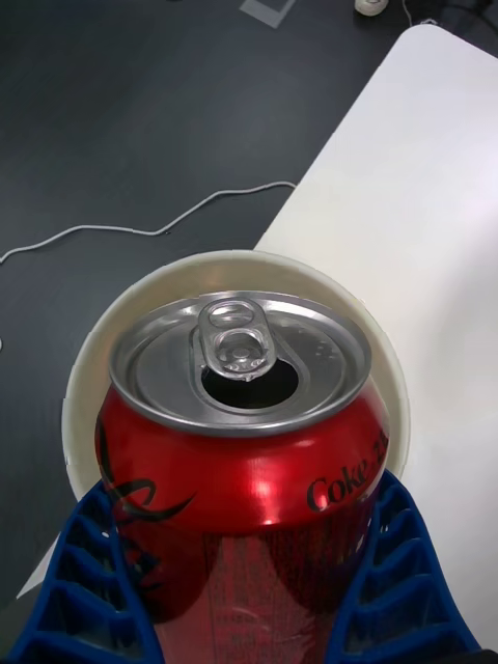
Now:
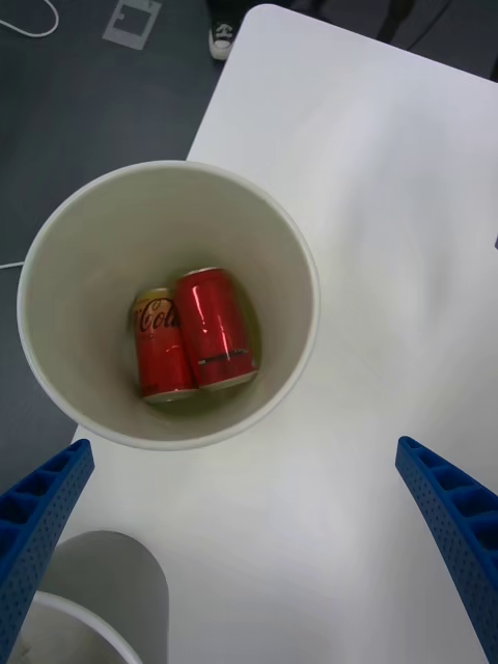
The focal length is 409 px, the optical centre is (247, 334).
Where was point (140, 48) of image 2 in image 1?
[276, 25]
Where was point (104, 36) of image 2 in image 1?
[242, 8]
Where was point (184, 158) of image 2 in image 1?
[291, 152]
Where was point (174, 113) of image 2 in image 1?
[293, 102]
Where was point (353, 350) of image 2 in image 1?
[420, 452]
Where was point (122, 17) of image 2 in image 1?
out of view
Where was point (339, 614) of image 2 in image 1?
out of view
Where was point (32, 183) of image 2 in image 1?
[137, 149]
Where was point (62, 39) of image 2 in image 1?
[199, 5]
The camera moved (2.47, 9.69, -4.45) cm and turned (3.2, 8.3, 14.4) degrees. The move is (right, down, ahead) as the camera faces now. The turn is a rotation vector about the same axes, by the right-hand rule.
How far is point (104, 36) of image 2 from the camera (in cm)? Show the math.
In image 1: (242, 8)
Lens distortion: small
Corrected for the turn = (242, 8) rotated by (-3.2, -8.3, -14.4) degrees = (107, 54)
Parallax in y = 54 - 36 = 18 px
Pixels from centre = 54 - 334 = -280 px
Depth = (focal length * move down - pixels from centre * move ahead) / parallax = (409 * 9.69 - (-280) * (-4.45)) / 18 = (3963.21 - 1246) / 18 = 2717.21 / 18 = 151.0 cm
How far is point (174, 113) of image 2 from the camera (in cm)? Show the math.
In image 1: (293, 102)
Lens distortion: small
Corrected for the turn = (293, 102) rotated by (-3.2, -8.3, -14.4) degrees = (179, 134)
Parallax in y = 134 - 113 = 21 px
Pixels from centre = 134 - 334 = -200 px
Depth = (focal length * move down - pixels from centre * move ahead) / parallax = (409 * 9.69 - (-200) * (-4.45)) / 21 = (3963.21 - 890) / 21 = 3073.21 / 21 = 146.3 cm
